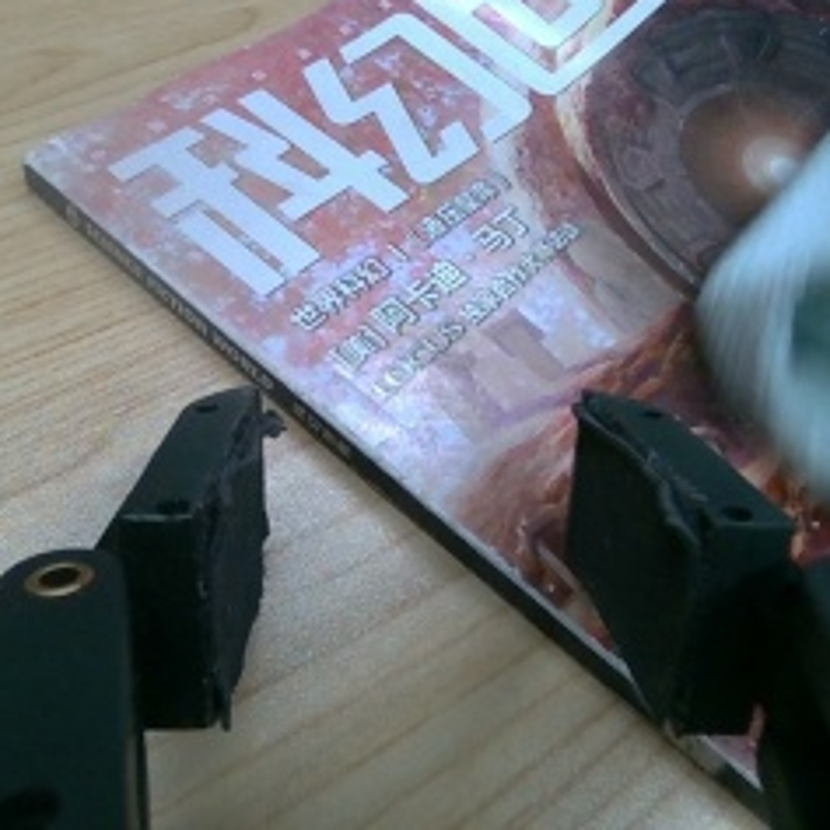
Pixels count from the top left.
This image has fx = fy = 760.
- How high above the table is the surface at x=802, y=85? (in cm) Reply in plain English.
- Relative to the table, the height of the surface at x=802, y=85 is 1.8 centimetres.
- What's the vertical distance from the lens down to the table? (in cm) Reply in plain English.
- The camera is 10.1 centimetres above the table.
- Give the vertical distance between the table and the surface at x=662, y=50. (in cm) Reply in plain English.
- Measured up from the table, the surface at x=662, y=50 is at 1.8 centimetres.
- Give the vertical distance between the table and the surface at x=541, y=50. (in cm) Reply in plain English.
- Measured up from the table, the surface at x=541, y=50 is at 1.5 centimetres.
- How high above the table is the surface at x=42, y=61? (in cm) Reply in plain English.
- The surface at x=42, y=61 is 0.0 centimetres above the table.
